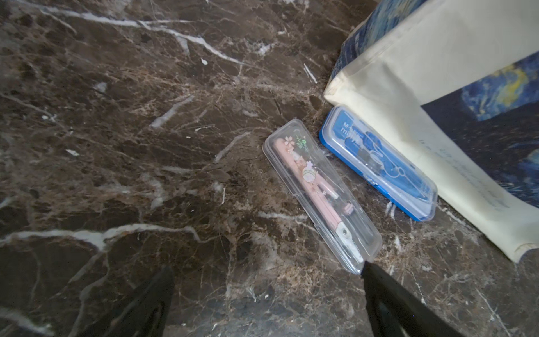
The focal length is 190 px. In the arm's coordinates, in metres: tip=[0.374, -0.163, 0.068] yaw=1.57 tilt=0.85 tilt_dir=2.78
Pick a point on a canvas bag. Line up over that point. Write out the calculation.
Canvas bag: at (437, 73)
Spot straight below the gripper: (240, 261)
Offset right in the image ≈ 0.129 m
Offset up in the image ≈ 0.129 m
Image right, in the arm's axes = (cos(yaw), sin(yaw)) = (cos(1.57), sin(1.57)) = (0.001, 1.000)
Image up, in the arm's axes = (-sin(yaw), cos(yaw)) = (-1.000, 0.001)
Move = offset right × image right + offset up × image up = 0.129 × (0.001, 1.000) + 0.129 × (-1.000, 0.001) = (-0.129, 0.129) m
New position = tip + move = (0.374, -0.163) + (-0.129, 0.129) = (0.245, -0.034) m
Distance to move = √((-0.129)² + 0.129²) = 0.182 m
Lined up to begin with (within 0.02 m)? 0.182 ≥ 0.02, so no
